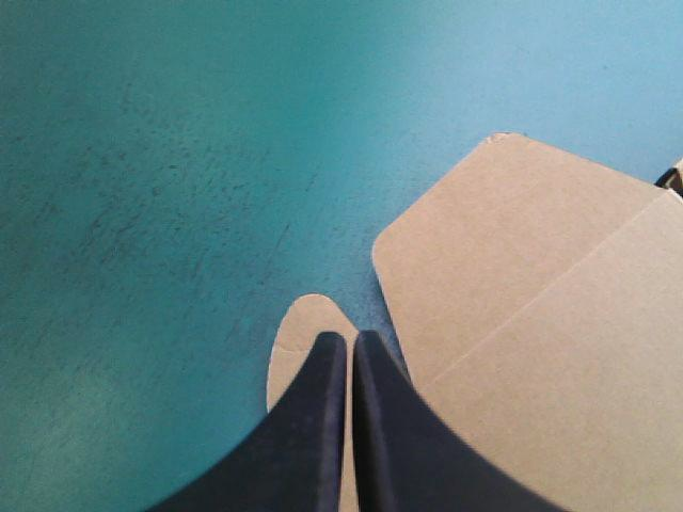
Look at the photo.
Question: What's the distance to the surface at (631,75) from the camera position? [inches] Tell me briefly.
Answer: It's 16.8 inches away.

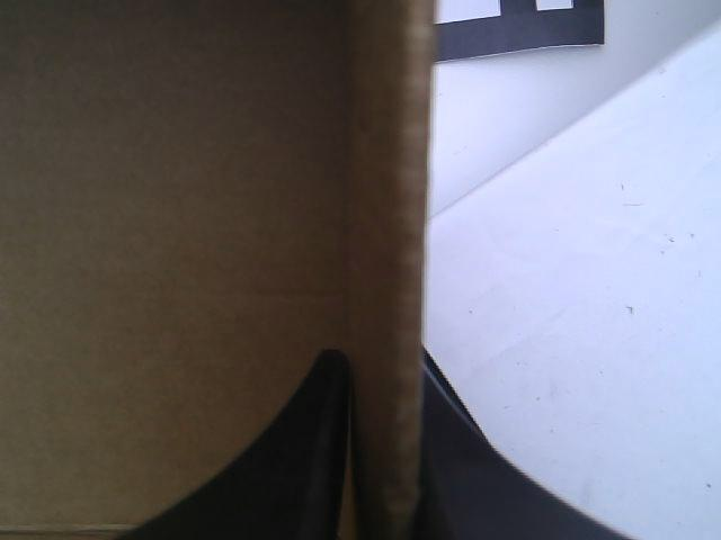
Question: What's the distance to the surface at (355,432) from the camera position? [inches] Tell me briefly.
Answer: It's 4.5 inches away.

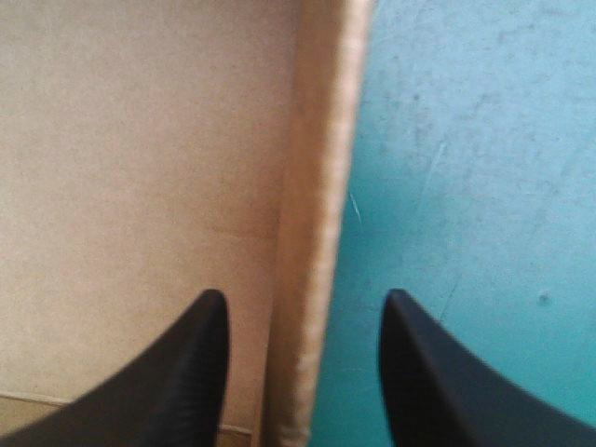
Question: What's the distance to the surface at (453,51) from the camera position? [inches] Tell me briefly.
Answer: It's 6.0 inches away.

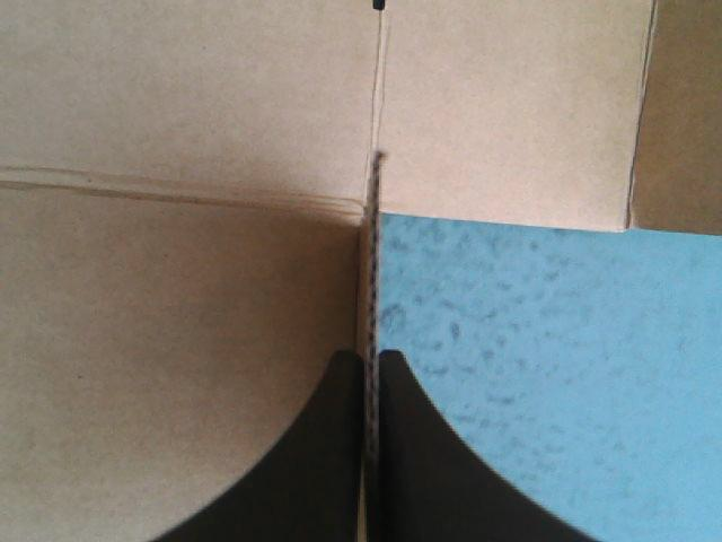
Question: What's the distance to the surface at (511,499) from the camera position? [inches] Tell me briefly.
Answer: It's 2.7 inches away.

